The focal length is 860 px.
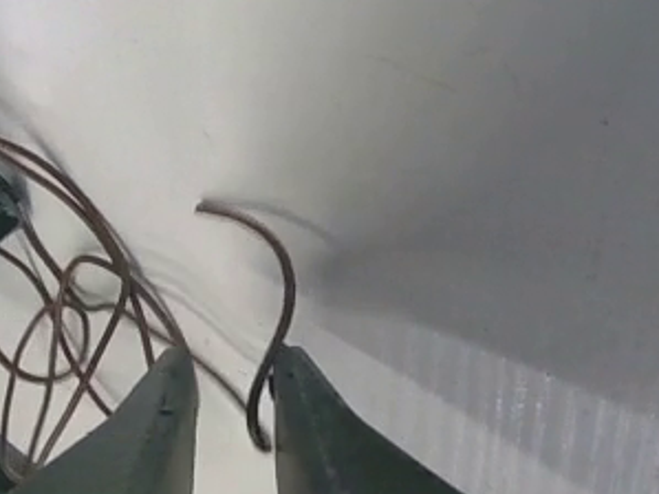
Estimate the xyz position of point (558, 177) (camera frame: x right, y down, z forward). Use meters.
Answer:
(0.030, -0.009, 0.119)

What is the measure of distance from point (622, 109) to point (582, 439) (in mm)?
53

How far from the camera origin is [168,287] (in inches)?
7.38

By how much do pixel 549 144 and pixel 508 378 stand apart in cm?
4.1

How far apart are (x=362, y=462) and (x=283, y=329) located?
0.077 metres

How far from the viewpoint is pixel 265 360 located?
0.175 meters

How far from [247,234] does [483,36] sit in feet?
0.212

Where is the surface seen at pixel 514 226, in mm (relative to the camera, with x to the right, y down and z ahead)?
(26, -3, 127)

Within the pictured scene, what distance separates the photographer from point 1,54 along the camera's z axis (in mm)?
191

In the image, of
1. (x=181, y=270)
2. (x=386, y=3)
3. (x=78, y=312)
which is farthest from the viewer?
(x=78, y=312)

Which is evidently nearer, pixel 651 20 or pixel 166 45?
pixel 651 20

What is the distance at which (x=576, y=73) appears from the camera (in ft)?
0.366

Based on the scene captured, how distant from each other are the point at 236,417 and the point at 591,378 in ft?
0.294

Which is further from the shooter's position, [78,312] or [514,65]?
[78,312]

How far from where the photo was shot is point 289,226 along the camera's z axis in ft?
0.511

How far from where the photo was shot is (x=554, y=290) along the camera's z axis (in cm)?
12.7

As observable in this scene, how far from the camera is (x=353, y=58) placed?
0.131 m

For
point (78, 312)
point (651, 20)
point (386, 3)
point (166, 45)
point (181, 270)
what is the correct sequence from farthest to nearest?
1. point (78, 312)
2. point (181, 270)
3. point (166, 45)
4. point (386, 3)
5. point (651, 20)

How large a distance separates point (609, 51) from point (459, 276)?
0.043 meters

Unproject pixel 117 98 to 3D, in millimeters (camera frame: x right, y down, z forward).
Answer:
(-43, -30, 171)

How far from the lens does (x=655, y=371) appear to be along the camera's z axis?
0.402ft

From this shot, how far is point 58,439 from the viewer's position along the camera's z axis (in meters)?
0.262
